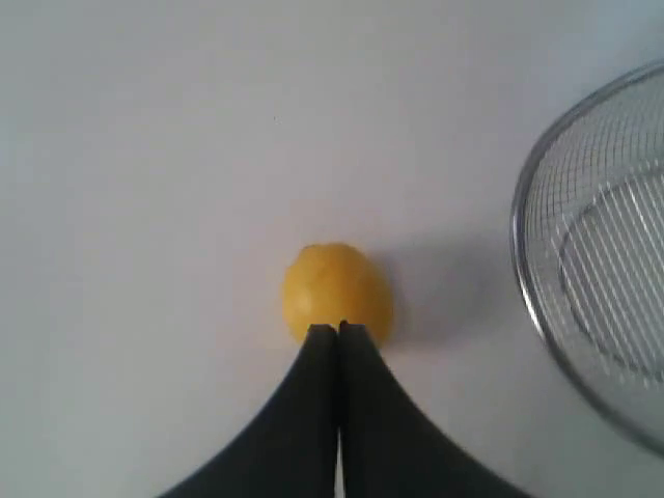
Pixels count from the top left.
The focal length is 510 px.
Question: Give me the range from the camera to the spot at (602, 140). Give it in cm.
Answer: 30.1 centimeters

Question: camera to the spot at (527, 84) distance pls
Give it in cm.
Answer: 36.3 centimeters

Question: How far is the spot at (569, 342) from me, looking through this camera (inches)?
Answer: 11.7 inches

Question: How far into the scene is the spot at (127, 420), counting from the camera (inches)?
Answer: 11.1 inches

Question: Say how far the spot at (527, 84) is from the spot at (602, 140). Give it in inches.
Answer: 3.2 inches

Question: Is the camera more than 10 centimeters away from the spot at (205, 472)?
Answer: no

